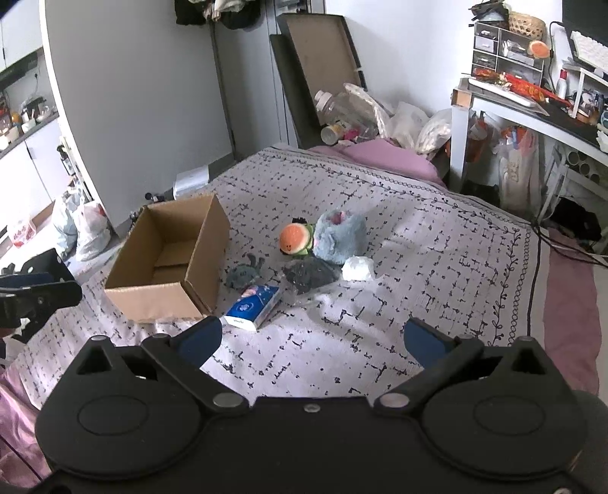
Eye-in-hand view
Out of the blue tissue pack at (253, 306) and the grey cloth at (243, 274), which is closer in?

The blue tissue pack.

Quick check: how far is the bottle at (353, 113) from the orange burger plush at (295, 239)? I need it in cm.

58.4 cm.

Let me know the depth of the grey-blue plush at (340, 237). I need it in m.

0.422 m.

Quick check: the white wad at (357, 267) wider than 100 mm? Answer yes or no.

No.

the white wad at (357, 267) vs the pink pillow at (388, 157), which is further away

The pink pillow.

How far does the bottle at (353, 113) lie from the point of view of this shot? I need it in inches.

32.2 in.

